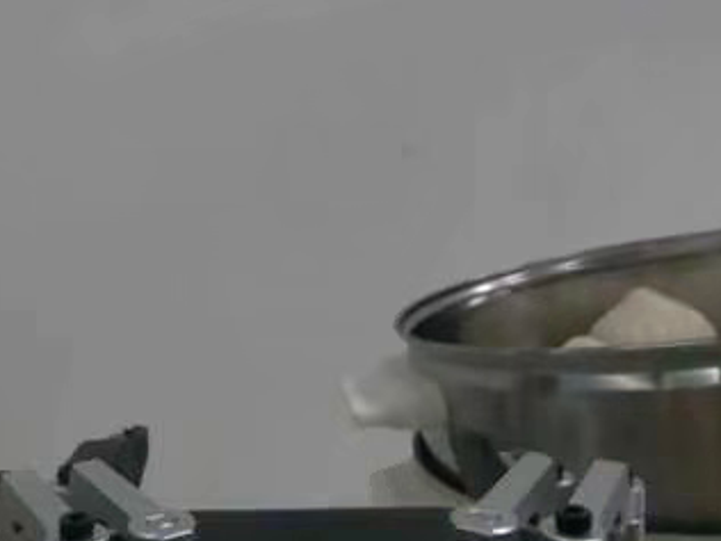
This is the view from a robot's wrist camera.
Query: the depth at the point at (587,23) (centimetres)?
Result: It's roughly 71.7 centimetres from the lens.
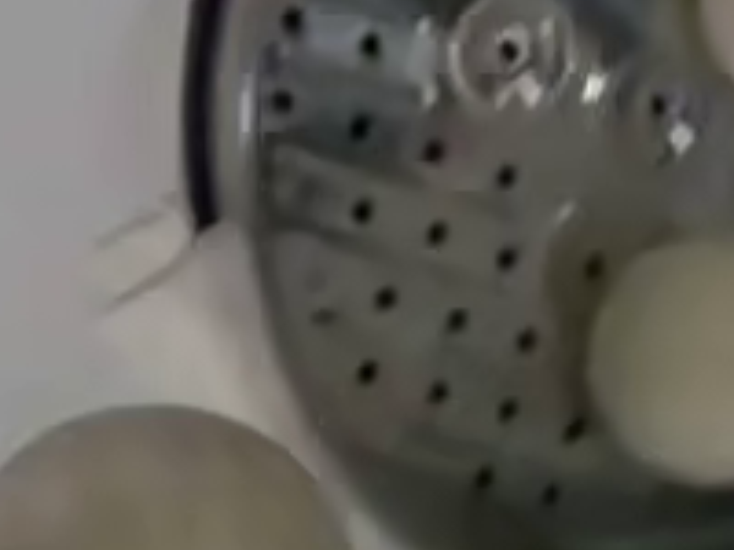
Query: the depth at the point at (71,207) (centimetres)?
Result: It's roughly 48.6 centimetres from the lens.
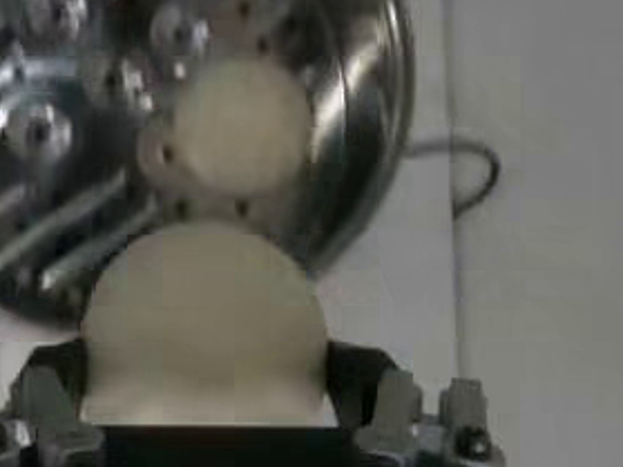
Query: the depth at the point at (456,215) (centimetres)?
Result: It's roughly 63.4 centimetres from the lens.
